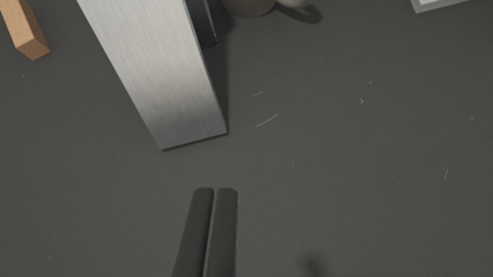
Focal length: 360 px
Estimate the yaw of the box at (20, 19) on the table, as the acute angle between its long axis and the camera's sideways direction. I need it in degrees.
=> 60
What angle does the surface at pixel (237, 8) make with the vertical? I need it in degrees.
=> 8
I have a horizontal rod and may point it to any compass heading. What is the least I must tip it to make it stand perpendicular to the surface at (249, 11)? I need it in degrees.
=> 8
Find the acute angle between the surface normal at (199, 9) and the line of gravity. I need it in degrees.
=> 90
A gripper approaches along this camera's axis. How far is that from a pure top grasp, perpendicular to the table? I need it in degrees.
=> 17
